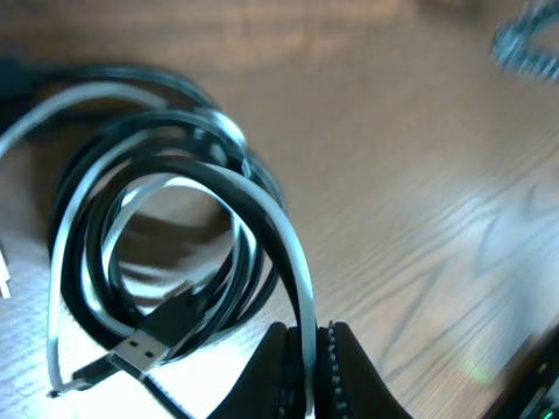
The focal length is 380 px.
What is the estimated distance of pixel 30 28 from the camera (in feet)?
0.49

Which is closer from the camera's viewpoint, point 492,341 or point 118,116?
point 118,116

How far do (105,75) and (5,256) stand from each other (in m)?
0.08

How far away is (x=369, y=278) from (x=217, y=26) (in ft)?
0.59

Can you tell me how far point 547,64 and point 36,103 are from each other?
10.00 inches

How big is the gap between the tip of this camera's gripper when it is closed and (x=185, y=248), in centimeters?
10.8

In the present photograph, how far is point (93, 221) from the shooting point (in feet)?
0.49

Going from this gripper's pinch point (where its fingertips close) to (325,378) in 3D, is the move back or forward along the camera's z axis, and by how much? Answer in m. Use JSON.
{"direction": "back", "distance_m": 0.019}

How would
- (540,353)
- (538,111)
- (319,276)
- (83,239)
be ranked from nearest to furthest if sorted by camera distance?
(83,239) < (319,276) < (538,111) < (540,353)

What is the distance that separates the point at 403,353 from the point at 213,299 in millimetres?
191

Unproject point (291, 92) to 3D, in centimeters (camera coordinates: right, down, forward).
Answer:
(0.7, -6.5, 20.9)

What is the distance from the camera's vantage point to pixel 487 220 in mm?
327

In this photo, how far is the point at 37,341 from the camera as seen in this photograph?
16.2 cm

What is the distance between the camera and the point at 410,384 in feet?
0.97

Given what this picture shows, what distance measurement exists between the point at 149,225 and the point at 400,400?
240 millimetres

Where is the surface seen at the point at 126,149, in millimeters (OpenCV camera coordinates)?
(-62, -25, 161)

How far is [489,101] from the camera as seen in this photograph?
0.31 meters

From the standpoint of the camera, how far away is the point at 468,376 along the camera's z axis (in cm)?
34.2

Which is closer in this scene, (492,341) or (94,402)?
(94,402)

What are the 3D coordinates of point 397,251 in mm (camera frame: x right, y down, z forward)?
(86, 31, 268)

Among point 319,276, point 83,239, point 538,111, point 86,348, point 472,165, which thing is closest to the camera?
point 83,239

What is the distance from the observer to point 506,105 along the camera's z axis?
1.058 ft

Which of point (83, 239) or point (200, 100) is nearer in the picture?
point (83, 239)

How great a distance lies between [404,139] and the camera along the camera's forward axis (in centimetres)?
25.9

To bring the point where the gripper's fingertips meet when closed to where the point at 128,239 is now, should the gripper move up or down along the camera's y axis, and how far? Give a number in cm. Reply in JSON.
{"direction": "up", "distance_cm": 2.1}

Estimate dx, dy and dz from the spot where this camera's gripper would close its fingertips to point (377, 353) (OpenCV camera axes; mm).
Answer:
(65, 71, 175)

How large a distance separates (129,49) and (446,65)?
0.726 ft
